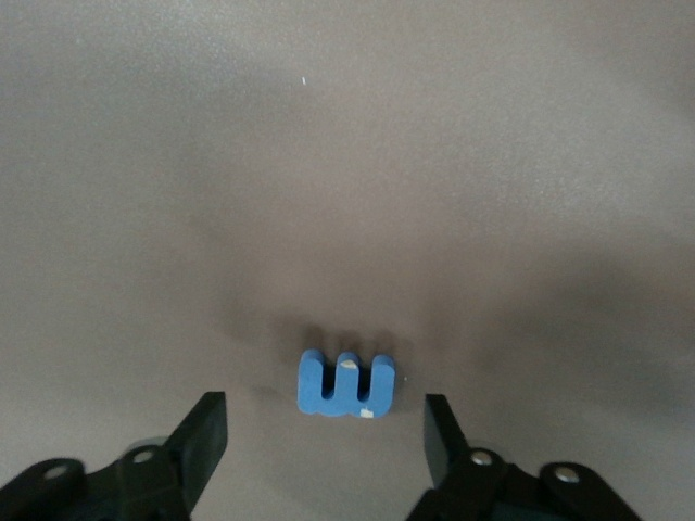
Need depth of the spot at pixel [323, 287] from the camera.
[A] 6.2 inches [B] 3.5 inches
[A] 6.2 inches
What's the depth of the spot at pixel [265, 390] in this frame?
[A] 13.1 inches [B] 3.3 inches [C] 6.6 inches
[C] 6.6 inches
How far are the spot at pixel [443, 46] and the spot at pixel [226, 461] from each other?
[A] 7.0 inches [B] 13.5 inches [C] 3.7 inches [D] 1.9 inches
[A] 7.0 inches
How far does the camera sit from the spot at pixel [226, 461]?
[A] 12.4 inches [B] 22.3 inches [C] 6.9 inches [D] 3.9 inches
[C] 6.9 inches
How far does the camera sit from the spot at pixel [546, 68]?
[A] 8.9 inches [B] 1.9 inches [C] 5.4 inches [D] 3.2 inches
[C] 5.4 inches
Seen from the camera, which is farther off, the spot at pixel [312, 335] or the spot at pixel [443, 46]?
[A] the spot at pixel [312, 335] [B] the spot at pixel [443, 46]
[A] the spot at pixel [312, 335]
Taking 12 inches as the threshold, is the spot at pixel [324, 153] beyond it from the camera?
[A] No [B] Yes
[A] No
